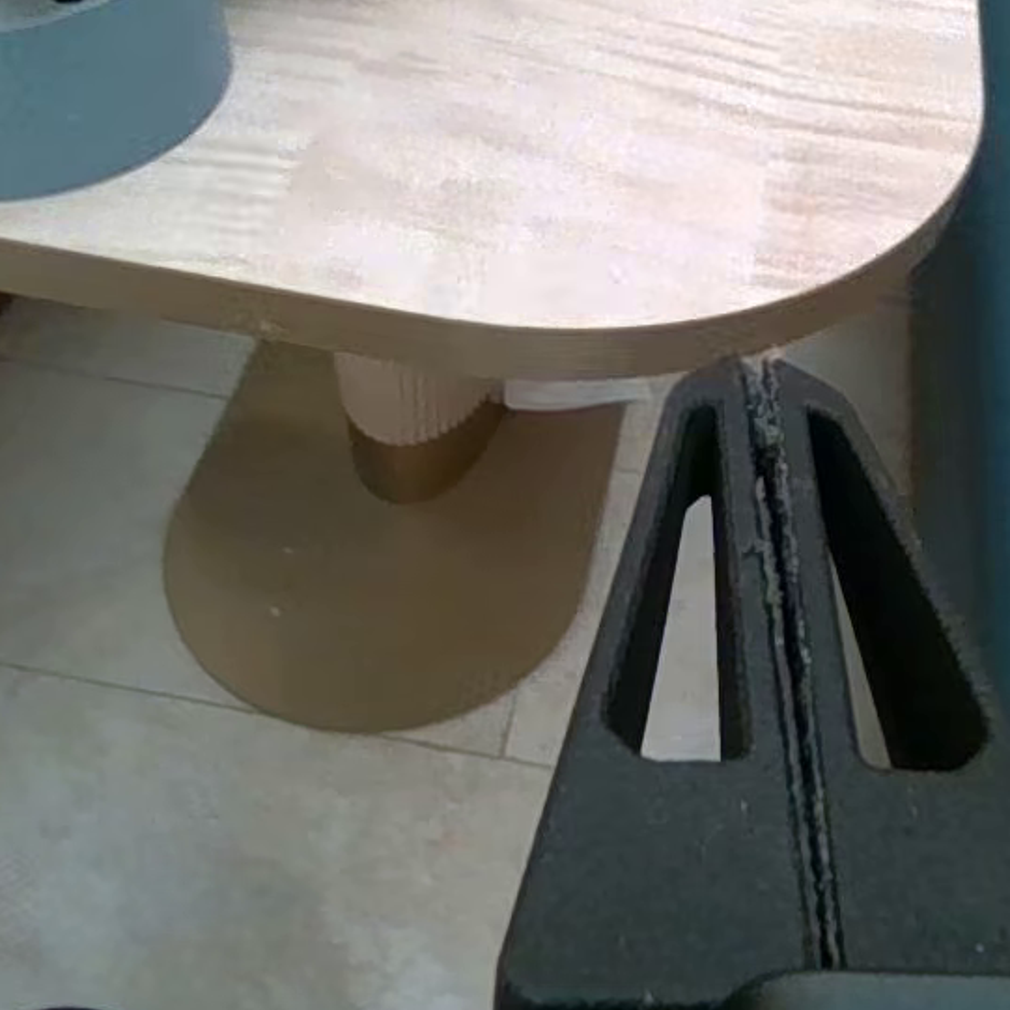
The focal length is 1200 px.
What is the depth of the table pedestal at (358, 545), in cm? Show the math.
Physical span ≈ 39.4 cm
Edge pixels: (175, 512), (582, 587)
Span in the image = √((582 − 175)² + (587 − 512)²) = 414 px
Distance from the camera = focal length × physical span ÷ span in the image = 1200 × 39.4 ÷ 414 = 114.2 cm
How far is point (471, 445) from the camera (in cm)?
118.7
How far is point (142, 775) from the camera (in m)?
0.978
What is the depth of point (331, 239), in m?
0.315
